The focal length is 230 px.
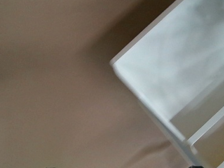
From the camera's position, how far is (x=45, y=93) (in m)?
0.395

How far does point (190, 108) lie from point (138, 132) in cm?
18.2

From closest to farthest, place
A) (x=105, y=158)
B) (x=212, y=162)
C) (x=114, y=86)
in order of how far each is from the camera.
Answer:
(x=212, y=162) → (x=114, y=86) → (x=105, y=158)

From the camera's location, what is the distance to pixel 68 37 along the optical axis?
35.4 cm

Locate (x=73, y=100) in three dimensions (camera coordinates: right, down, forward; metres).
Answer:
(-0.069, 0.031, 0.428)

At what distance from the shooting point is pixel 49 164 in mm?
504

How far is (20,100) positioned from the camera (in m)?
0.384

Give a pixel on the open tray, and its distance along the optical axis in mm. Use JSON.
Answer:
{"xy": [185, 65], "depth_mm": 383}

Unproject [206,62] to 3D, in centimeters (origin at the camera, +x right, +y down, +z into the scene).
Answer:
(17.1, -3.9, 39.6)

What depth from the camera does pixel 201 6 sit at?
1.063ft

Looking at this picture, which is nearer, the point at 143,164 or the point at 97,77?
the point at 97,77

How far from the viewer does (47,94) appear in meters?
0.398

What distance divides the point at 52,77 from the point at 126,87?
0.492ft

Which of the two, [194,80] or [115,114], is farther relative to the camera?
[115,114]

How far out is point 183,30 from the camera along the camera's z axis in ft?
1.115

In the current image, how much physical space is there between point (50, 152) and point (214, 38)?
15.34 inches

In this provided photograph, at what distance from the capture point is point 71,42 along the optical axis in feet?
1.183

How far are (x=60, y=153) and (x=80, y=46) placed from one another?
0.250 metres
